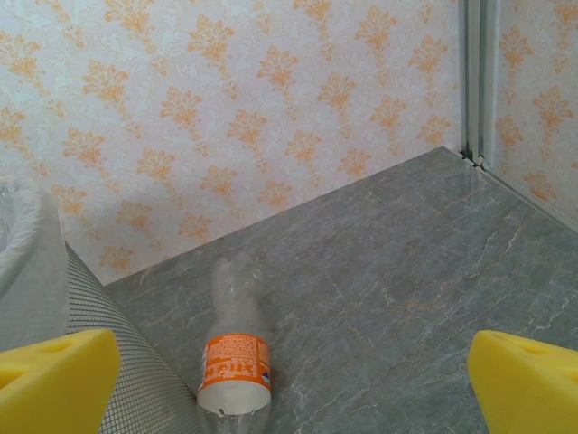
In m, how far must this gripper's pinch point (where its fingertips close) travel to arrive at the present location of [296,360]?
0.320

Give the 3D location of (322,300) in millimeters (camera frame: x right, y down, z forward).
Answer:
(37, 107, 437)

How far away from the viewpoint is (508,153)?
1.805 ft

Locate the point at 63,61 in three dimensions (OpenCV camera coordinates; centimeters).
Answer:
(-27.5, -18.4, 42.0)

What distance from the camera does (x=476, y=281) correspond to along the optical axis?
0.393 meters

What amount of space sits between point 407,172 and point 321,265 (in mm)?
226

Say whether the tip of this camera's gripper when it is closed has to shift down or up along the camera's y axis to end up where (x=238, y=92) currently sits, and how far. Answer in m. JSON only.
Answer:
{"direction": "up", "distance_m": 0.202}

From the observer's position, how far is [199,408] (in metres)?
0.328

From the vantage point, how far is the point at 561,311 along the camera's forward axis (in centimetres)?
34.1

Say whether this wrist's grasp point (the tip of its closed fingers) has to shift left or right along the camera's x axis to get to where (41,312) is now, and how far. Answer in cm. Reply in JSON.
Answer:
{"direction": "left", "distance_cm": 12.8}

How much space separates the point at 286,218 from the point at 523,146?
0.371m

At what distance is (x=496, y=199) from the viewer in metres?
0.476

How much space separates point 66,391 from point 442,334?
360mm

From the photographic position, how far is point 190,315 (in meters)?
0.487

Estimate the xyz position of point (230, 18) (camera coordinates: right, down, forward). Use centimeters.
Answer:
(-7.7, -24.2, 43.4)

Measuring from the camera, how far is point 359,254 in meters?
0.477

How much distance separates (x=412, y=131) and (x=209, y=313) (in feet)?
1.388

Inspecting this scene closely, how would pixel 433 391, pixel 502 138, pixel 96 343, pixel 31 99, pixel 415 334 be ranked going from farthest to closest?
pixel 502 138
pixel 31 99
pixel 415 334
pixel 433 391
pixel 96 343

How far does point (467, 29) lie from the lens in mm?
483

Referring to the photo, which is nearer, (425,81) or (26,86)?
(26,86)

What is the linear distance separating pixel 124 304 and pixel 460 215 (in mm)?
513

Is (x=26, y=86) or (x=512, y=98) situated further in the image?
(x=512, y=98)

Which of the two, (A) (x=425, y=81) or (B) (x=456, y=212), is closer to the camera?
(B) (x=456, y=212)

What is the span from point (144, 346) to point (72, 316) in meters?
0.102

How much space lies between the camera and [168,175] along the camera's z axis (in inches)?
20.79

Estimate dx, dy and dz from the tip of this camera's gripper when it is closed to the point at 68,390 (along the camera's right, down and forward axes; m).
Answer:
(-0.048, 0.002, -0.019)

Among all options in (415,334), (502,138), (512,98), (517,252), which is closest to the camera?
(415,334)
